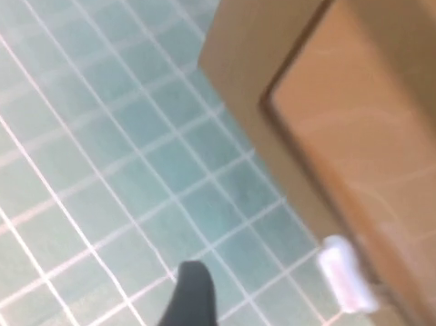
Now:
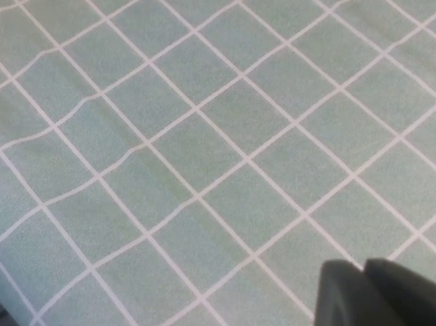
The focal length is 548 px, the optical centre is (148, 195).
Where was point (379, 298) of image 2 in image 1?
on the gripper
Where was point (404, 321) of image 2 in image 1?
on the gripper
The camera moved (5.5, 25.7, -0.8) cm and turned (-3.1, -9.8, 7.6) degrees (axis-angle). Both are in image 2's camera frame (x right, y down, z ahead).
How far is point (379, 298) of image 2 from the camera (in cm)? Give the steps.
Same point in image 1: it moves with the camera, so can't triangulate
Depth ~ 9.3 cm
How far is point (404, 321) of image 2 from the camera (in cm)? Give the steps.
Same point in image 1: it moves with the camera, so can't triangulate
Depth ~ 8.5 cm
